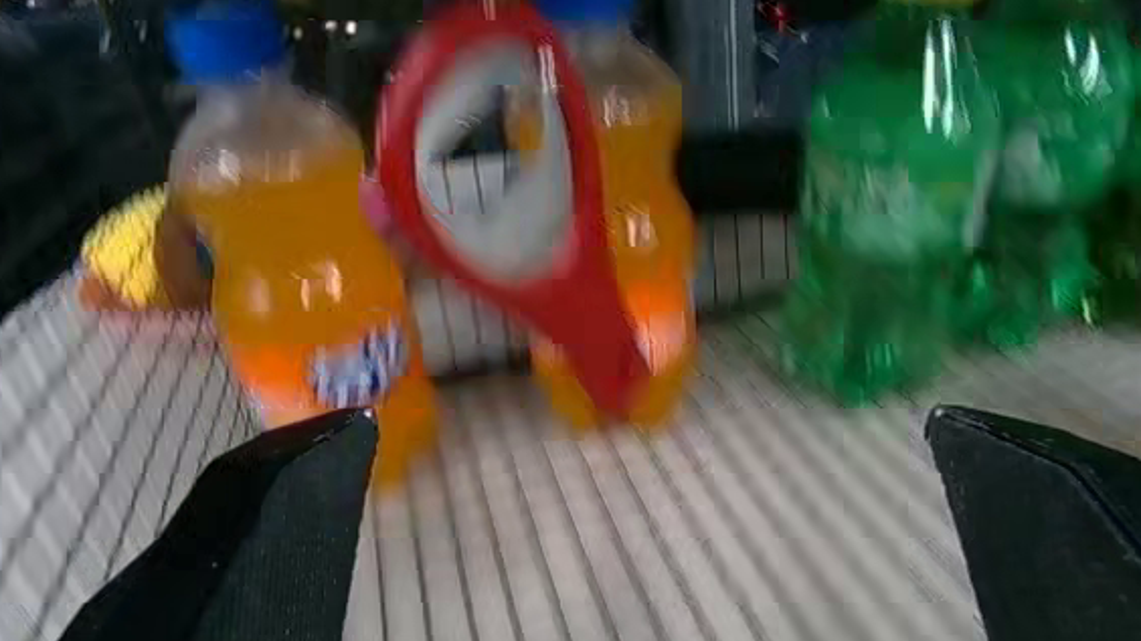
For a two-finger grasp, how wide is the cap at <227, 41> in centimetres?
about 2.1cm
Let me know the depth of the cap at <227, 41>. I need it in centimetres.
about 22.1cm
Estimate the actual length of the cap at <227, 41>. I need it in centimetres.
about 3.0cm
